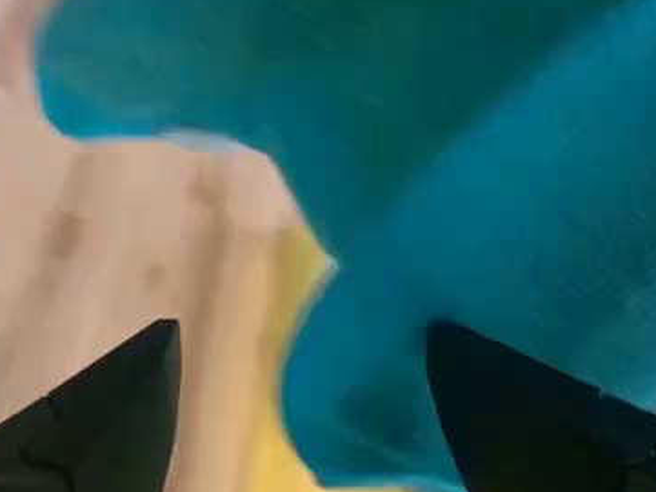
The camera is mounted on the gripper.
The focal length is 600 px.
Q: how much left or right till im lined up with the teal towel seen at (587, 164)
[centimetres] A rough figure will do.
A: right: 4
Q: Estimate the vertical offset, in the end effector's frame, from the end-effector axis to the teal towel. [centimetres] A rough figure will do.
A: up: 3
